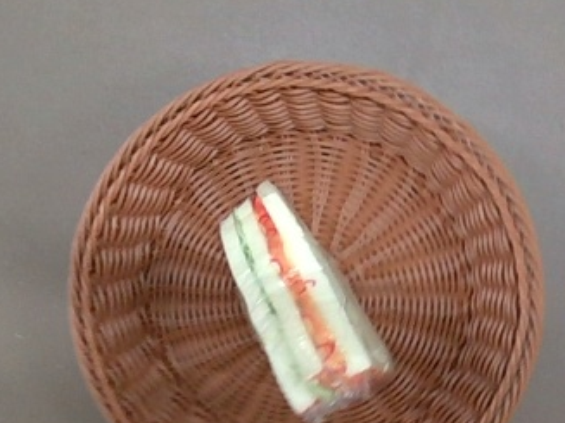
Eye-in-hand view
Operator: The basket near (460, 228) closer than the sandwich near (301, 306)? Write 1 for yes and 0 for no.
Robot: 0
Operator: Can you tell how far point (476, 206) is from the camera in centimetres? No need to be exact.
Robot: around 41 centimetres
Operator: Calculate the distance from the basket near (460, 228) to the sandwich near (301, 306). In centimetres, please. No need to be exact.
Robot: around 14 centimetres
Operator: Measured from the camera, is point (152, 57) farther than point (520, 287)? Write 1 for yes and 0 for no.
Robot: 1
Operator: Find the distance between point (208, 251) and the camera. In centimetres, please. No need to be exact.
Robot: around 45 centimetres
